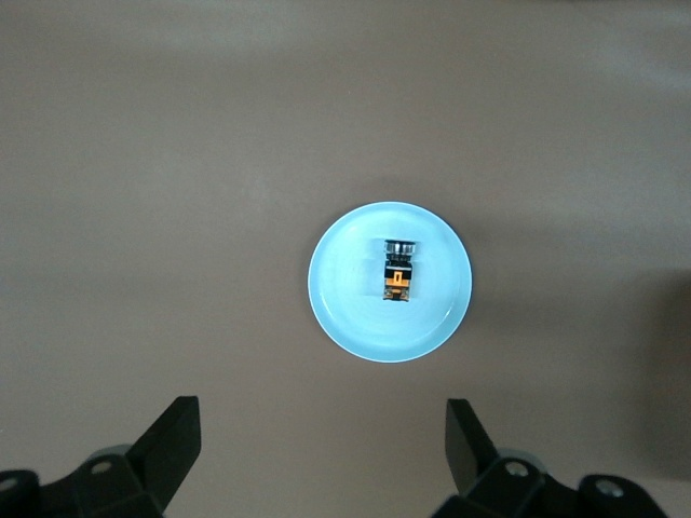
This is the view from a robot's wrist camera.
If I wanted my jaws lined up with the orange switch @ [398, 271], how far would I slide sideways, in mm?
right: 64 mm

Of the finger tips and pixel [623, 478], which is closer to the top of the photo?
the finger tips

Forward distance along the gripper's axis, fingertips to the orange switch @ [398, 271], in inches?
11.7 in

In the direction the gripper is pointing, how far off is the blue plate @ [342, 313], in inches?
13.0 in

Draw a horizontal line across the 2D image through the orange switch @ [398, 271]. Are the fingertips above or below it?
below

